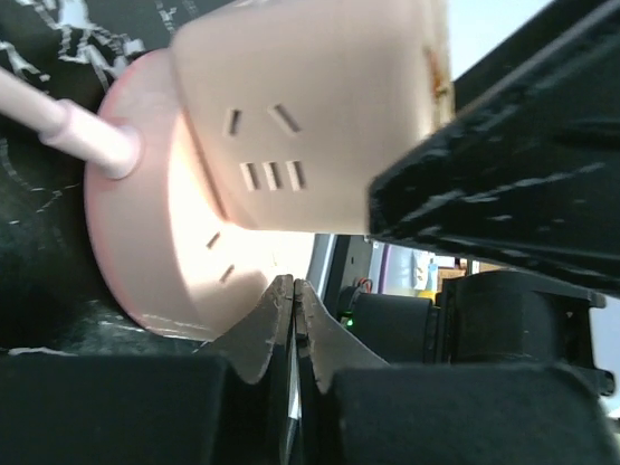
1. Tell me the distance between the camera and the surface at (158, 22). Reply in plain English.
The distance from the camera to the surface at (158, 22) is 0.139 m.
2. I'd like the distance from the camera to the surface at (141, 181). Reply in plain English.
The surface at (141, 181) lies at roughly 0.101 m from the camera.
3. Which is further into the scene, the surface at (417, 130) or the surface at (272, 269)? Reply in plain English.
Between the surface at (417, 130) and the surface at (272, 269), the object deeper in the scene is the surface at (272, 269).
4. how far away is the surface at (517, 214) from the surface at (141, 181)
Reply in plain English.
The real-world distance between the surface at (141, 181) and the surface at (517, 214) is approximately 0.080 m.
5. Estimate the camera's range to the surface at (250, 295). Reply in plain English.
Seen from the camera, the surface at (250, 295) lies at a depth of 0.131 m.
